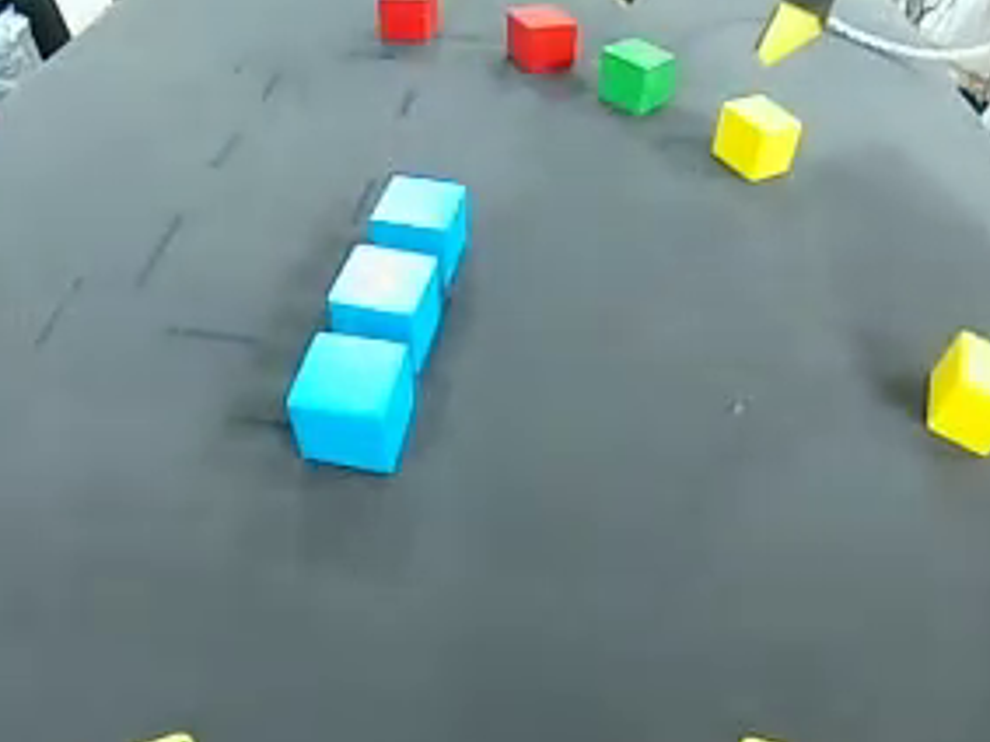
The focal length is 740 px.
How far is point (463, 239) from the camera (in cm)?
28.6
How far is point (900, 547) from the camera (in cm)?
22.0
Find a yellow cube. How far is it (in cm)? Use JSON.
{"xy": [977, 404], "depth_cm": 22.3}
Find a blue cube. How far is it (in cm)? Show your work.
Pixel: (348, 393)
Endpoints: (338, 462), (363, 338)
Span in pixels = sqrt((363 - 338)^2 + (462 - 338)^2) = 126 px
True span: about 3.9 cm
Distance = focal length * true span / span in pixels = 740 * 3.9 / 126 = 22.9 cm
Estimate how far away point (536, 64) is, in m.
0.37
